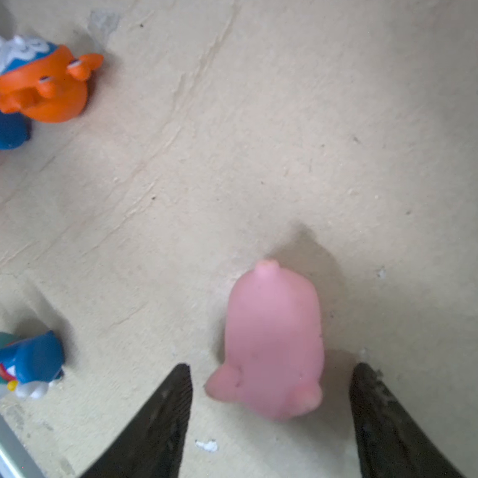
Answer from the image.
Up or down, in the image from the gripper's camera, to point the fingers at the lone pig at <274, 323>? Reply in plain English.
The answer is up.
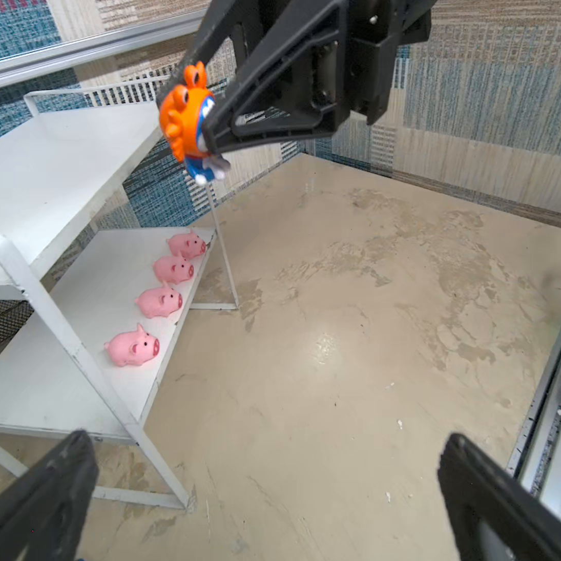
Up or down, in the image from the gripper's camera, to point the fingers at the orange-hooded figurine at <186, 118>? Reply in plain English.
The answer is up.
